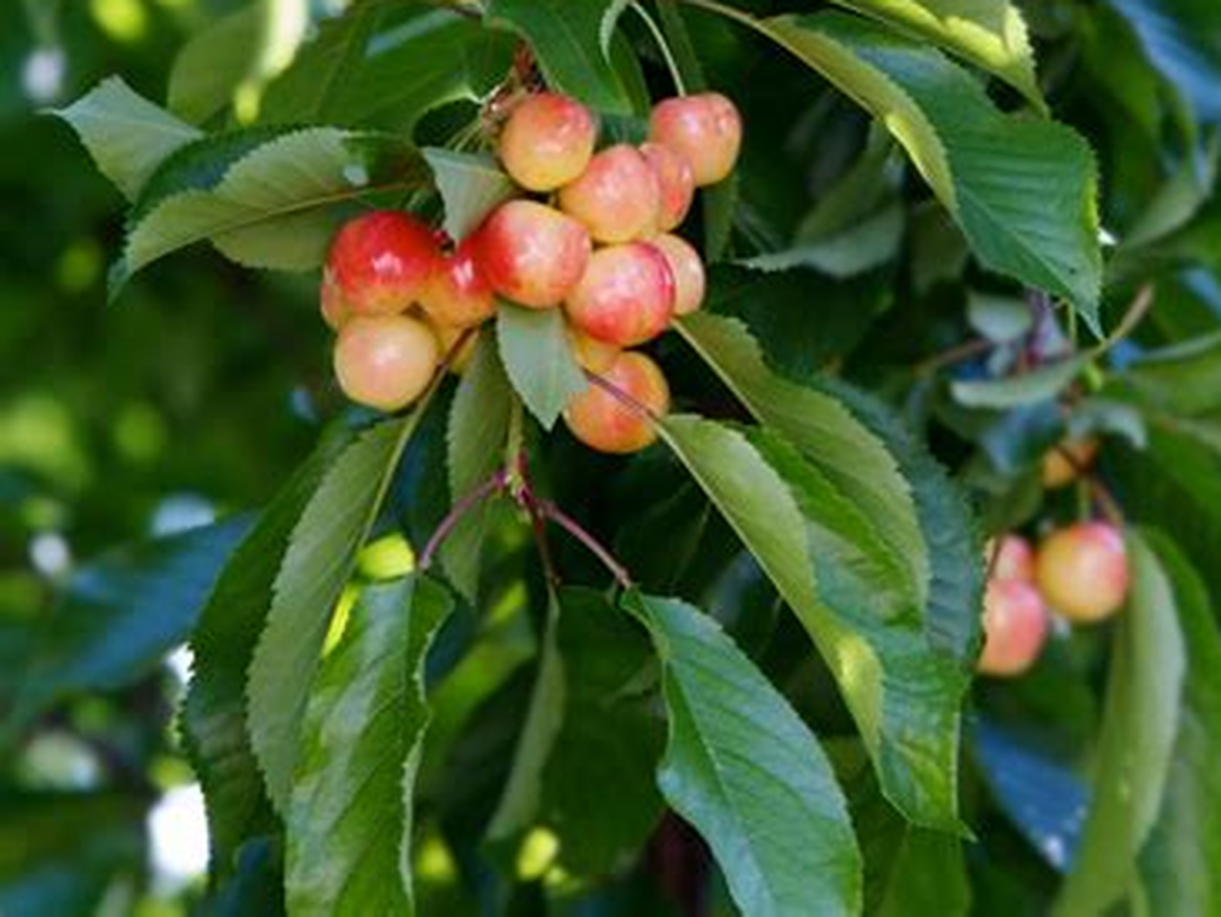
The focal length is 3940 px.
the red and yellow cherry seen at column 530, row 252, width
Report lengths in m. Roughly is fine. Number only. 0.02
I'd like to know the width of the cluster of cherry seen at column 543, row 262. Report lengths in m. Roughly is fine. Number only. 0.09
